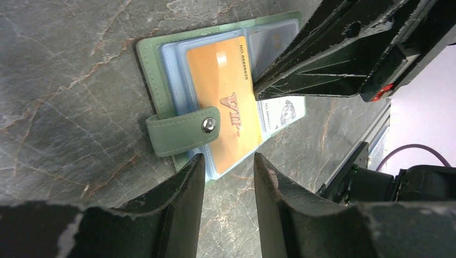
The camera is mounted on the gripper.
Q: With the camera turning rightward, would whatever is at the centre of the current view leave the shot later or earlier than the green cover at (148, 47)?
[a] later [b] earlier
A: [a] later
Q: Which half of the photo would a careless crop have to discard to lose the part of the green cover at (148, 47), left or right?
[a] left [b] right
A: [a] left
